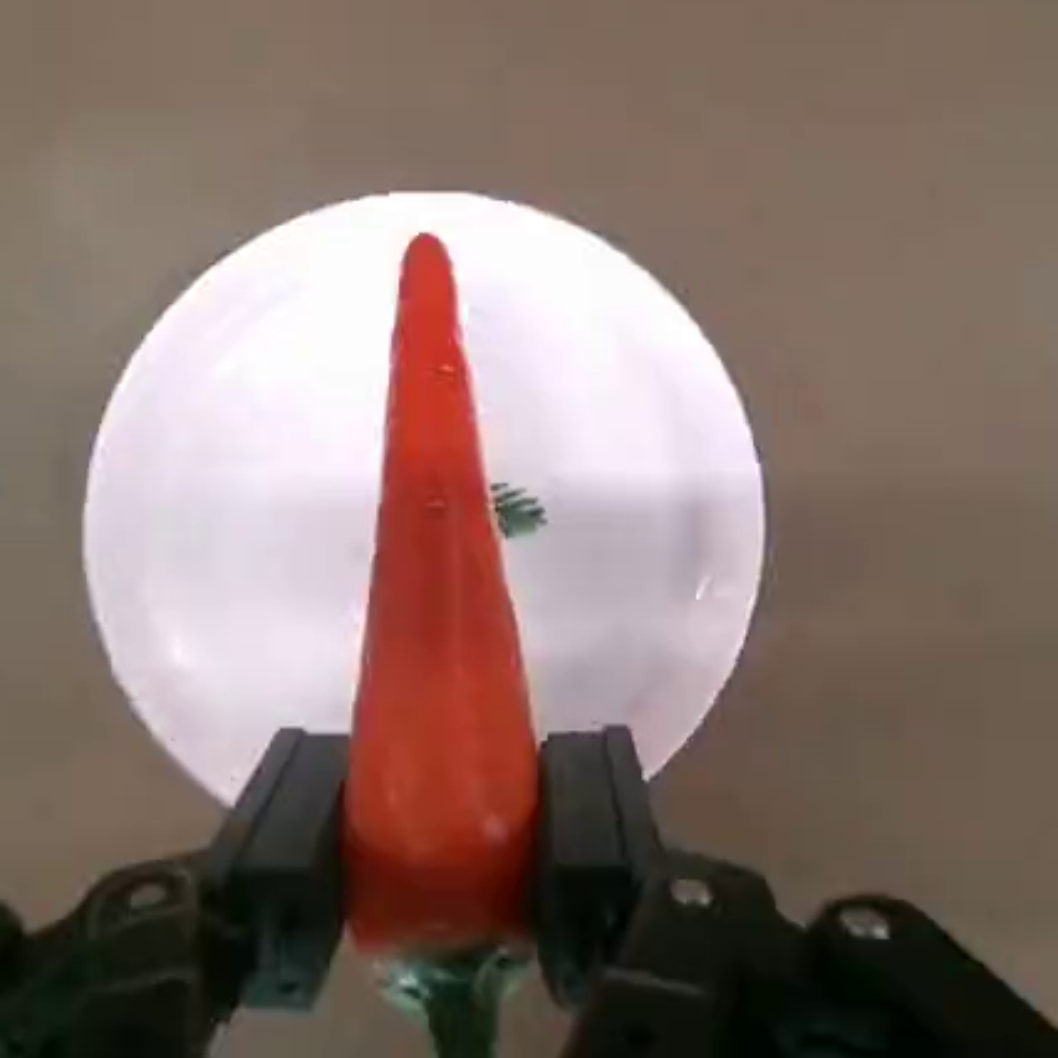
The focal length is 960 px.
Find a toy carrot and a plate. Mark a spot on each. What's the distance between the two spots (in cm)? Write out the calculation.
Toy carrot: at (439, 799), depth ≈ 11.6 cm
Plate: at (236, 462), depth ≈ 26.5 cm
Difference across the image ≈ 8.0 cm
Depth difference = 26.5 - 11.6 = 14.9 cm
Distance = √(difference across the image² + depth difference²) = √(8.0² + 14.9²) = 16.9 cm
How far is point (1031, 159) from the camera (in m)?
0.290
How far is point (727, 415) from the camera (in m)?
0.269
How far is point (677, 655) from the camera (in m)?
0.280
